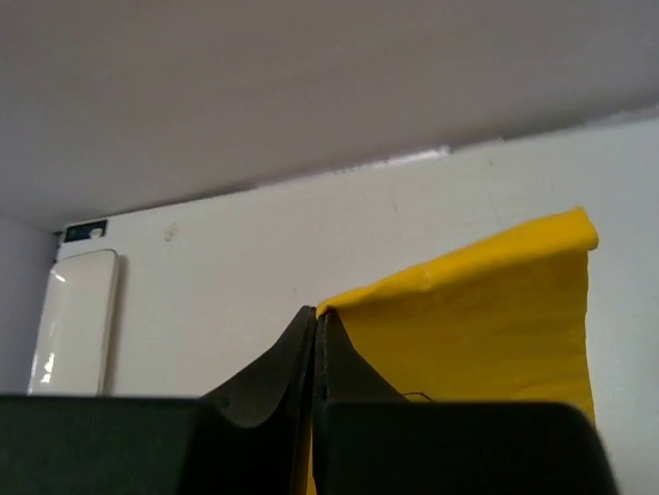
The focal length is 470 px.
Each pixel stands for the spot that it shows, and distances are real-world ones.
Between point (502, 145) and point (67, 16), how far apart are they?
1.633 ft

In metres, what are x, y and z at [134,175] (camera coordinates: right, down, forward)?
(-0.298, -0.110, 0.724)

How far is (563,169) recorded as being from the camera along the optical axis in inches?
21.75

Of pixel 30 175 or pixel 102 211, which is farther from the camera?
pixel 102 211

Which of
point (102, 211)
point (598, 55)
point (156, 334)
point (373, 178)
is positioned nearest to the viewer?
point (598, 55)

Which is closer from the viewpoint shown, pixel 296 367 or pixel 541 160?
pixel 296 367

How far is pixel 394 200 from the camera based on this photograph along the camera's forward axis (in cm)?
63.1

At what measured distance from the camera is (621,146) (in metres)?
0.534

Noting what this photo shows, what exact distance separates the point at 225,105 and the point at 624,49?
434 millimetres

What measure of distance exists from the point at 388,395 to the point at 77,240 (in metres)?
0.926

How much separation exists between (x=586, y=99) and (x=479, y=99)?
0.125 metres

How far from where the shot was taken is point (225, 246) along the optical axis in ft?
2.366

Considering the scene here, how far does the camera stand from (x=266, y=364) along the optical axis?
94 mm

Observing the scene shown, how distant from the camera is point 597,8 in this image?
42.6cm

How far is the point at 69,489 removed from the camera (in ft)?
0.097

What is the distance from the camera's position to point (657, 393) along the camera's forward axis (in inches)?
17.26

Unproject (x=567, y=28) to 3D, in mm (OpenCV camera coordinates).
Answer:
(228, -210, 446)

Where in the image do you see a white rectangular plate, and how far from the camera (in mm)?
(73, 323), 802 mm
